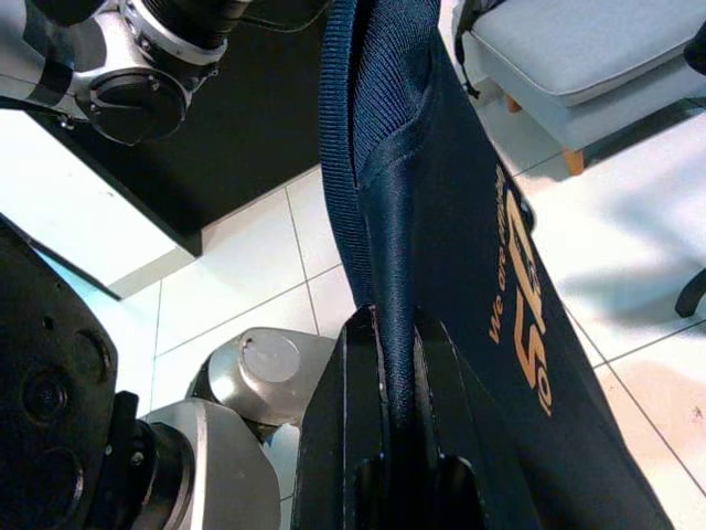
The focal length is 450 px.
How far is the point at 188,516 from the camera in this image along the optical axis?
0.834 feet

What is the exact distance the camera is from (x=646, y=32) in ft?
2.795

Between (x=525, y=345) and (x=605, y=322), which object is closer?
(x=525, y=345)

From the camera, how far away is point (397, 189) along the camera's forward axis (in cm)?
9.7

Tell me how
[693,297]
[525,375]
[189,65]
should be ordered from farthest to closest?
[693,297] > [189,65] > [525,375]

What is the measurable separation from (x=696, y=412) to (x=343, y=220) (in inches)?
37.25

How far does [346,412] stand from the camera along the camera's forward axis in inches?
2.65

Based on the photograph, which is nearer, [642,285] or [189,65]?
[189,65]

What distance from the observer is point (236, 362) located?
36.9cm

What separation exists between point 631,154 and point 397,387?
125.6cm

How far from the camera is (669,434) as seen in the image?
769 millimetres

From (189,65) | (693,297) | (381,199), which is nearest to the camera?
(381,199)

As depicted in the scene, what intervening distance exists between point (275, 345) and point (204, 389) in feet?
0.227

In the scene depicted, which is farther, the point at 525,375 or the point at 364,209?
the point at 525,375

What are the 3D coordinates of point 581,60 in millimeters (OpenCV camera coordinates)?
(463, -394, 878)

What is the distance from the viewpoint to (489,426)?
6.8 cm

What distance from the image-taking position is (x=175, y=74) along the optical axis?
30.6 centimetres

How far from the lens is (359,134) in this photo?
10.4 cm

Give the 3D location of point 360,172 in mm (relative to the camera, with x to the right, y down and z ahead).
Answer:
(2, -19, 101)

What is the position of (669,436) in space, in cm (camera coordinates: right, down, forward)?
(55.9, 31.3, 76.8)

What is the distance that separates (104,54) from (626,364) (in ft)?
3.137

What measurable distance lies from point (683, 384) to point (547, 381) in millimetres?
794

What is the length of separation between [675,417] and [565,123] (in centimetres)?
60.5
